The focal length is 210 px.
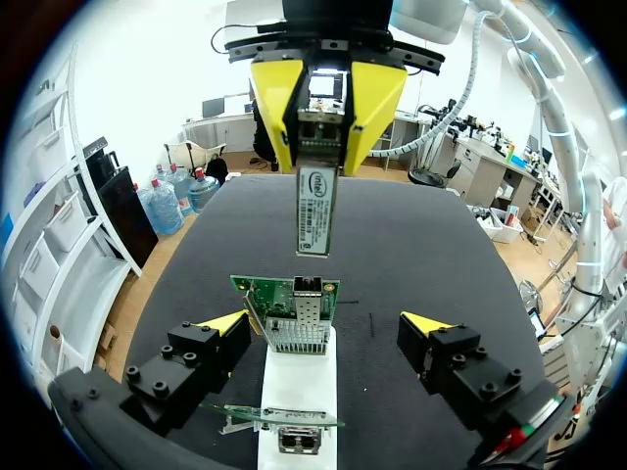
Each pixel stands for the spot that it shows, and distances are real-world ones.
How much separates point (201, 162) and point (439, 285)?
202.8 centimetres

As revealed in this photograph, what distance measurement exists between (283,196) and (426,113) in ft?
7.248

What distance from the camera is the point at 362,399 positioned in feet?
0.575

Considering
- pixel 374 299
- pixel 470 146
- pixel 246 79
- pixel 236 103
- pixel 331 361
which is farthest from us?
pixel 236 103

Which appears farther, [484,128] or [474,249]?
[484,128]

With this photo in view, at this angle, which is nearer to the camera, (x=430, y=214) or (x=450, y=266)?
(x=450, y=266)

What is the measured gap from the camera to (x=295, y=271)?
308mm

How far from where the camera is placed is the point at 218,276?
29.0 cm

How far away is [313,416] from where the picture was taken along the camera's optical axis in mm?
139

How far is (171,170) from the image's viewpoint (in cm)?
143.9

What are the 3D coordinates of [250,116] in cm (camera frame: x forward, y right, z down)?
(180.7, -77.4, -131.1)

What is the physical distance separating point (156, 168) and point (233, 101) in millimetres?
1461

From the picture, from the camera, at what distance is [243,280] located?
0.115 meters

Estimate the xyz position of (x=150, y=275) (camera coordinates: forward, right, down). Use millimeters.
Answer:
(1088, -1253, 262)

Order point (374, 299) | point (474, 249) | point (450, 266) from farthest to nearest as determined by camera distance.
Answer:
point (474, 249) → point (450, 266) → point (374, 299)

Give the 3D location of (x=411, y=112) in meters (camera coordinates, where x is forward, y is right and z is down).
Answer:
(2.201, 1.193, -1.714)

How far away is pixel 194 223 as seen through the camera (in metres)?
0.381

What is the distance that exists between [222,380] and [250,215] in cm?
37.4

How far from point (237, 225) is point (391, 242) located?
29.6 cm

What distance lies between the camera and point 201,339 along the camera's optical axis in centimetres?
6.3

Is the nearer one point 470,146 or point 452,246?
point 452,246

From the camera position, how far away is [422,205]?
0.469m

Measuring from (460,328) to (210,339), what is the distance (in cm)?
10.6
